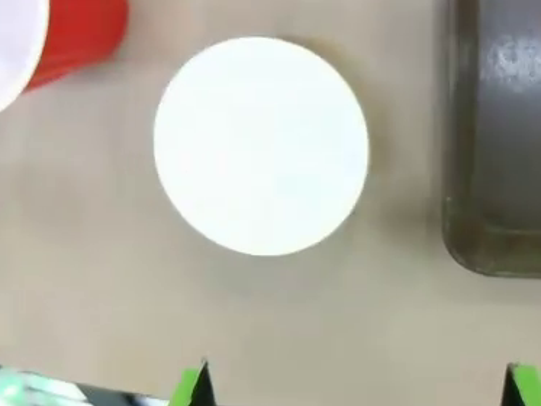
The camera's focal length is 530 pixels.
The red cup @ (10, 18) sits 221mm from the camera.
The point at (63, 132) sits 353mm from the camera.
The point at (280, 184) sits 269mm from the camera.
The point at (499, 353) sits 315mm from the camera.
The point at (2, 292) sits 416mm from the camera.
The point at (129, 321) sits 384mm from the camera.
